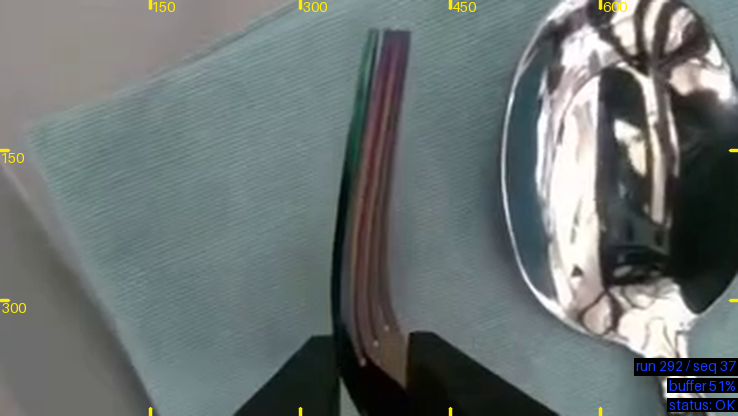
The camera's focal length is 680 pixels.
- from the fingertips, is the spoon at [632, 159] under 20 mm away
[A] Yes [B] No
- [B] No
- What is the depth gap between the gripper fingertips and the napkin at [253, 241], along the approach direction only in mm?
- 15 mm
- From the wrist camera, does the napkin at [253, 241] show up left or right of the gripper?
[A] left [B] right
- [A] left
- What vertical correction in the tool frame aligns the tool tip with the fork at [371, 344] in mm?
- 6 mm up
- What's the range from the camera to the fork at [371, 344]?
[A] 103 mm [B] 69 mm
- [A] 103 mm
